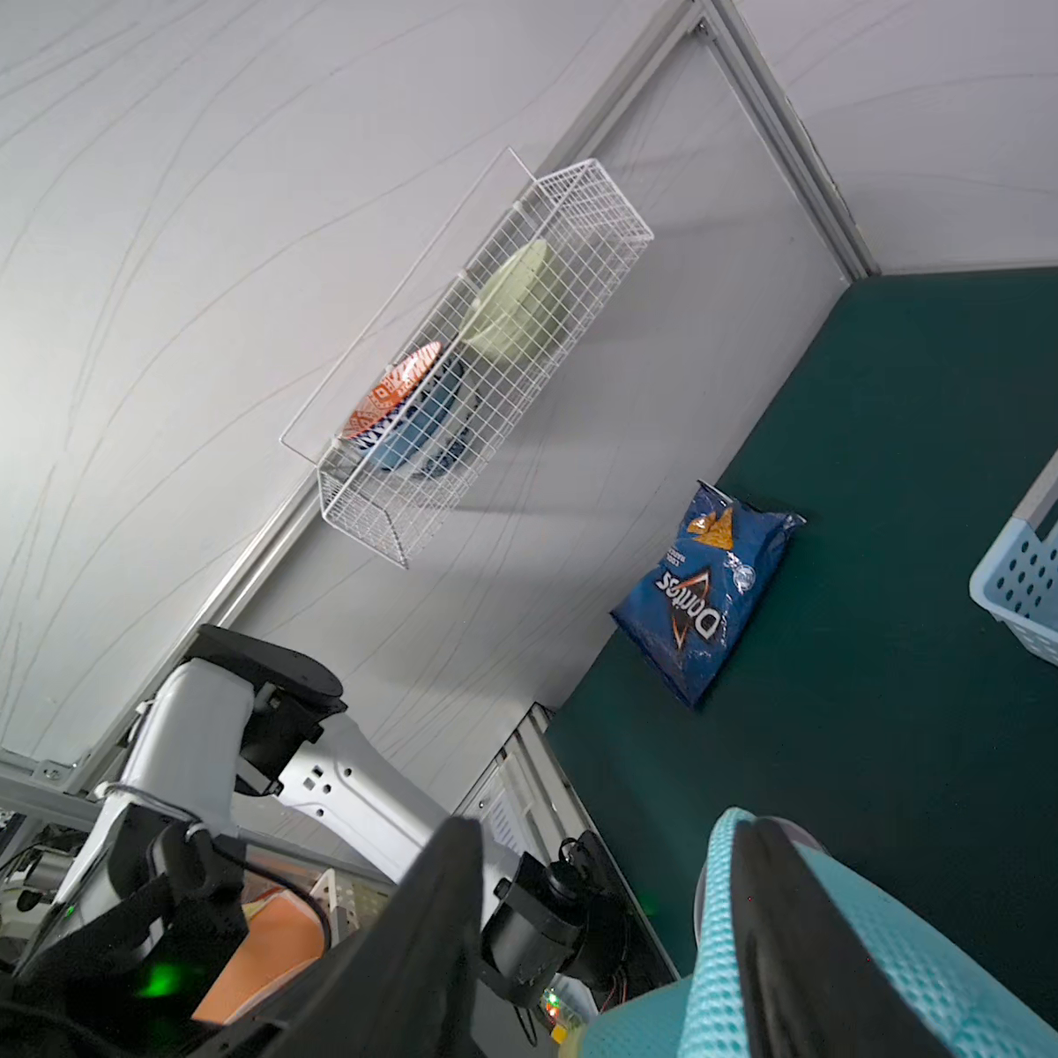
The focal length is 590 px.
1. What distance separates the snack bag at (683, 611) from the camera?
approx. 67.0 cm
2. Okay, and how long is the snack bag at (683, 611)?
approx. 19.9 cm
